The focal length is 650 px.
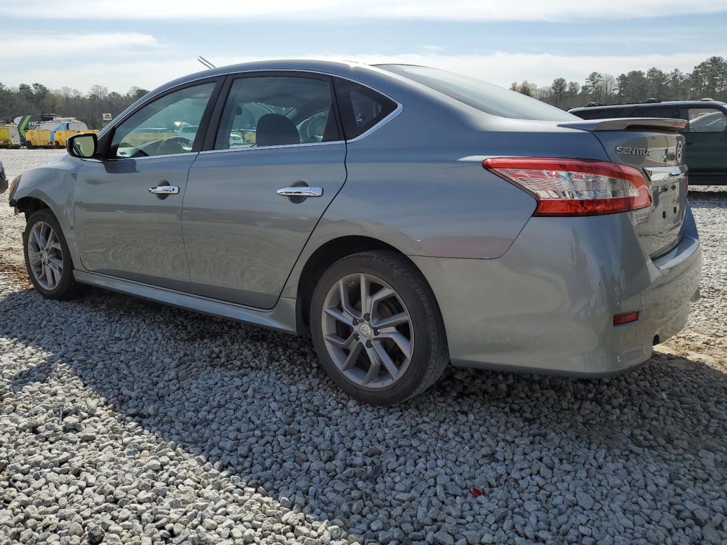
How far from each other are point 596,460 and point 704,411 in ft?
2.72

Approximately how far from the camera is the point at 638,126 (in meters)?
2.80

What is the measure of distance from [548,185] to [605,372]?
80 centimetres

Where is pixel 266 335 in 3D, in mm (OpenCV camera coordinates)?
(-648, 425, 4339)

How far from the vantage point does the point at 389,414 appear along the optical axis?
319cm

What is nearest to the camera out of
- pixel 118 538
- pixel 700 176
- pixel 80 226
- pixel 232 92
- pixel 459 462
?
pixel 118 538

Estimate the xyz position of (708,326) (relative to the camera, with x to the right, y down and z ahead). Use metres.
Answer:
(2.39, 0.37, 4.45)

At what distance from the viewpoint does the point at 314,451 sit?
2889 millimetres

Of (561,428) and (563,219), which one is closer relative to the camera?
(563,219)

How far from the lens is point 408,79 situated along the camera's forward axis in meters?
3.28

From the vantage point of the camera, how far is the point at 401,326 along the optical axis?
10.4 feet

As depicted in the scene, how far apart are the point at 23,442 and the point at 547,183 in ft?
8.43

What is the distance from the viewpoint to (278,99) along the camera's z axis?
3628 millimetres

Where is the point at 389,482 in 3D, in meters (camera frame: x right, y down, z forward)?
(0.11, 0.86, 2.65)

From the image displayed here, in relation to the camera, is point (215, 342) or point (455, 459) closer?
point (455, 459)

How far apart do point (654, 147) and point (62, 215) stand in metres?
4.07

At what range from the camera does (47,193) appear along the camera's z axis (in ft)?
16.3

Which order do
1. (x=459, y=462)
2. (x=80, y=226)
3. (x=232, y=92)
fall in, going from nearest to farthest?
1. (x=459, y=462)
2. (x=232, y=92)
3. (x=80, y=226)

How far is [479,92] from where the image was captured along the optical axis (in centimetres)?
347

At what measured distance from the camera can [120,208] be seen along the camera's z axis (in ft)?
14.2

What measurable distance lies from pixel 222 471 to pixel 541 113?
93.2 inches

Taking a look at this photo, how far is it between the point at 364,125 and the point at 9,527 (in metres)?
2.27

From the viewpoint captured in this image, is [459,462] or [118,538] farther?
[459,462]
